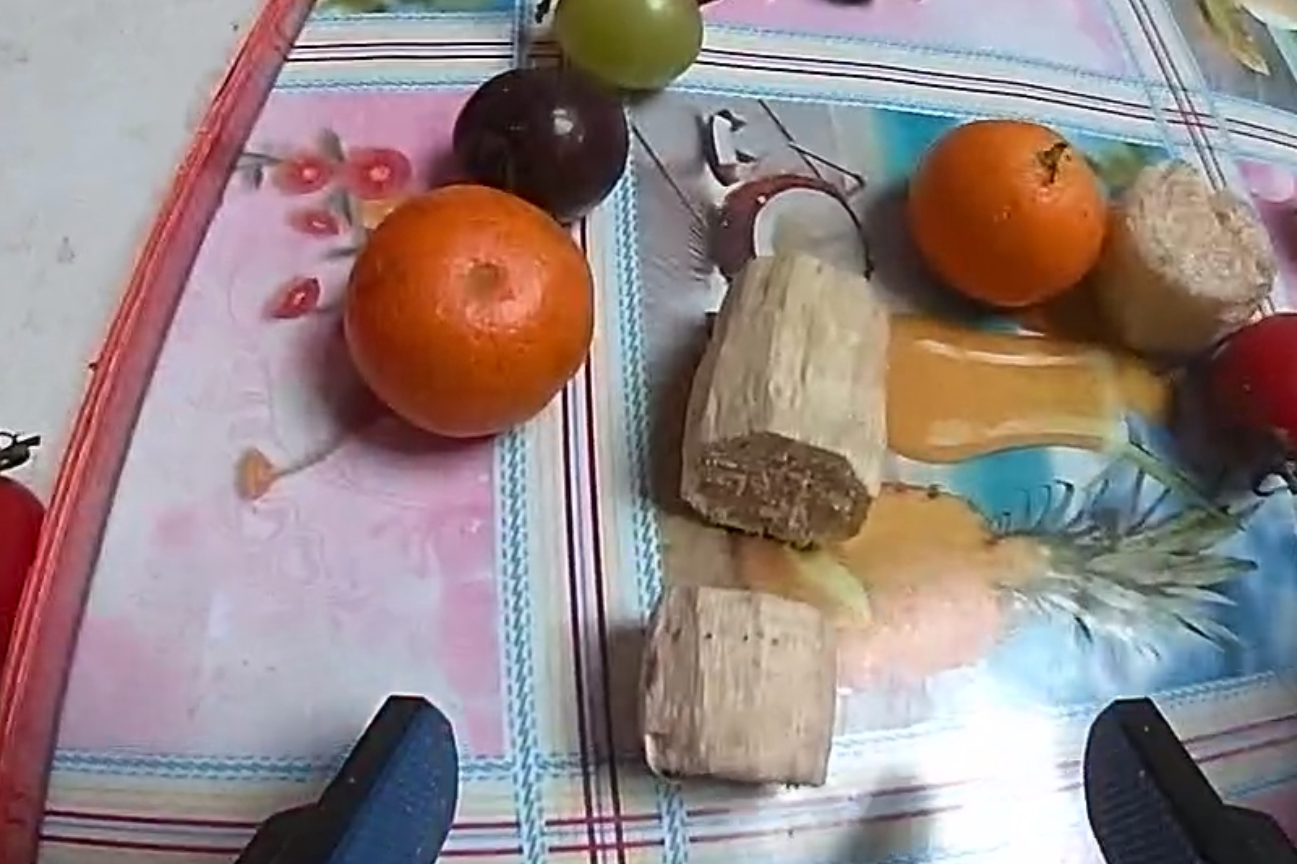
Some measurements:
<question>What distance separates the orange fruit at pixel column 470, row 294 from the camera? Tell me briefly.</question>
<answer>I'd say 4.9 inches.</answer>
<question>Would a 2.5 inches slot accommodate the orange fruit at pixel column 470, row 294 widthwise?</question>
<answer>yes</answer>
